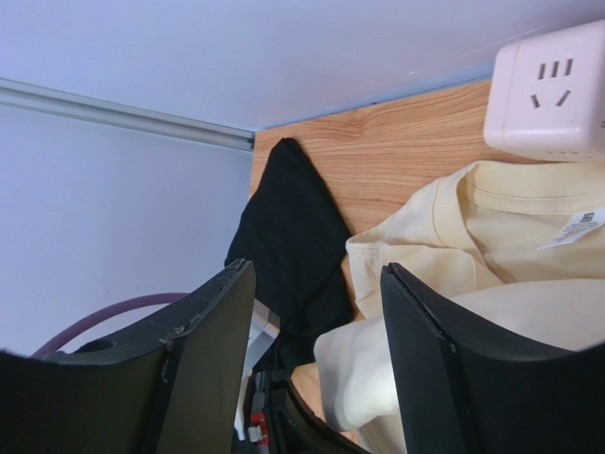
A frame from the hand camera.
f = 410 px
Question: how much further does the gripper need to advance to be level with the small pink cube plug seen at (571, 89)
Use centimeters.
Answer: ~8.2 cm

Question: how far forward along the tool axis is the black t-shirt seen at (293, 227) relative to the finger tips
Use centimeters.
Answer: ~22.5 cm

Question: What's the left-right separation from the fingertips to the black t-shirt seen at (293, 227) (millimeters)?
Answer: 28 mm to the left

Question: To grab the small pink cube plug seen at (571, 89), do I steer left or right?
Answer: right

